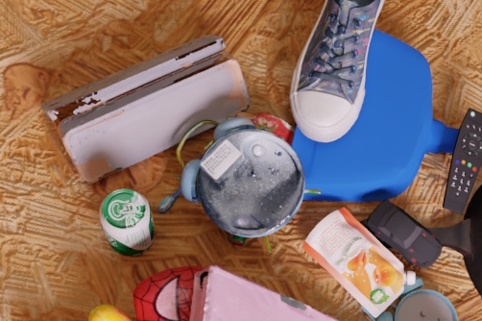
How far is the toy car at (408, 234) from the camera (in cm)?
100.1
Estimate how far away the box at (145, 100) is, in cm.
100.5
